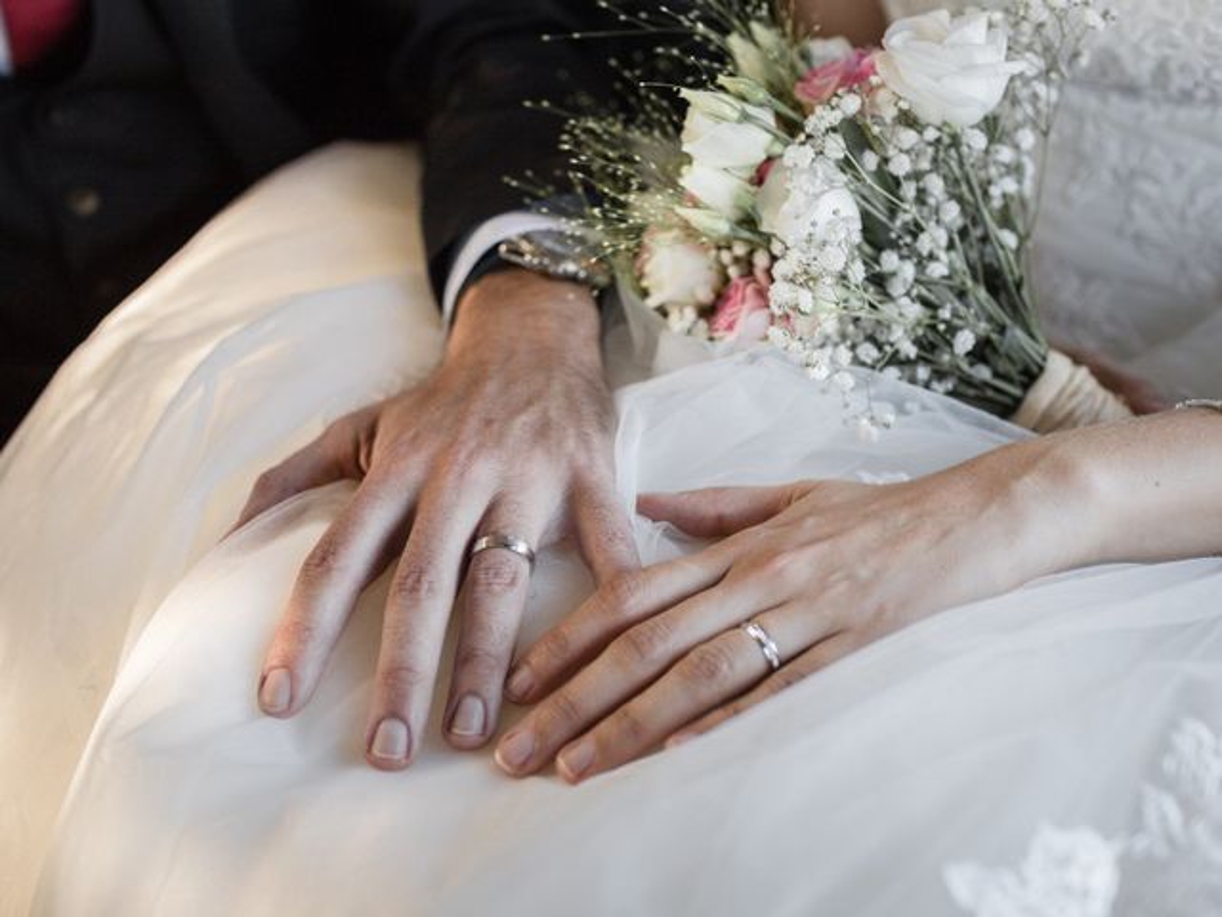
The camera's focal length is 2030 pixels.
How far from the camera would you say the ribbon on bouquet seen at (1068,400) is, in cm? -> The ribbon on bouquet seen at (1068,400) sits about 86 centimetres away.
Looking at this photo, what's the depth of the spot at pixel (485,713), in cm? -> It's 71 centimetres away.
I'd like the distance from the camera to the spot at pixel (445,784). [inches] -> The camera is 27 inches from the spot at pixel (445,784).
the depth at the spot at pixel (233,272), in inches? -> Somewhere near 39 inches.
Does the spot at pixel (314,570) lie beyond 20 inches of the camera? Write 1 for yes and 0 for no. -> 1
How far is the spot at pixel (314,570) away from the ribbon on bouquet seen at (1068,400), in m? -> About 0.33 metres apart.
